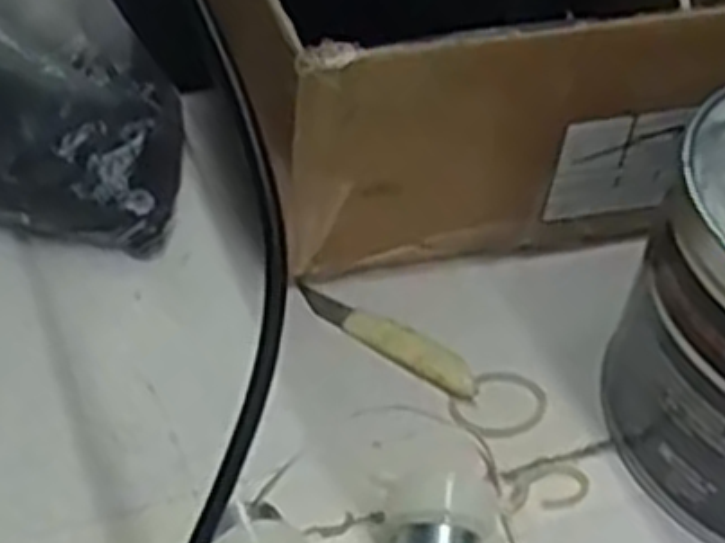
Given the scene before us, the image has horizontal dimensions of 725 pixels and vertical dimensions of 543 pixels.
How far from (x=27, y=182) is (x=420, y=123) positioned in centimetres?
14.7

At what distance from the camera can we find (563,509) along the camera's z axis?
1.306 ft

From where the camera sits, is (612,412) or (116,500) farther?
(612,412)

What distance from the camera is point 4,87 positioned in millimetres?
439

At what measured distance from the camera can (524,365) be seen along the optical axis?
433 mm

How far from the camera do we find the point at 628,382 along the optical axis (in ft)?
1.35

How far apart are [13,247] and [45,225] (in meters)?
0.02

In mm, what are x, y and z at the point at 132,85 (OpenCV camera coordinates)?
(-91, -74, 480)

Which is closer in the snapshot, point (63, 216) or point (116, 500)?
point (116, 500)

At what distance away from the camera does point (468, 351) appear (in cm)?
43.2

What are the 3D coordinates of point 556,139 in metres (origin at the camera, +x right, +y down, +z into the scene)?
(0.067, -0.046, 0.434)

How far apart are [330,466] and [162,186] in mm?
128

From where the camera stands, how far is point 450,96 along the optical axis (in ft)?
1.33

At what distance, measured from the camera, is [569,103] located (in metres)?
0.42

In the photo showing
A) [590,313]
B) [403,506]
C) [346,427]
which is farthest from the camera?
[590,313]

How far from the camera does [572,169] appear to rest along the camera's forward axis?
44.7 centimetres

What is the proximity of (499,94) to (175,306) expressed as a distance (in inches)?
5.34

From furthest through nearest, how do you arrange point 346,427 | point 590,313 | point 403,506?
point 590,313 → point 346,427 → point 403,506

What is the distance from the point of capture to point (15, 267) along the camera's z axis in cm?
44.3

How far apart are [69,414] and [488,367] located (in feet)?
0.47

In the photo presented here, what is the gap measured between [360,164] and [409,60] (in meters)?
0.04

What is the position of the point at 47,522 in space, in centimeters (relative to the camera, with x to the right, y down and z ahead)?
(-9.6, 7.7, 37.4)
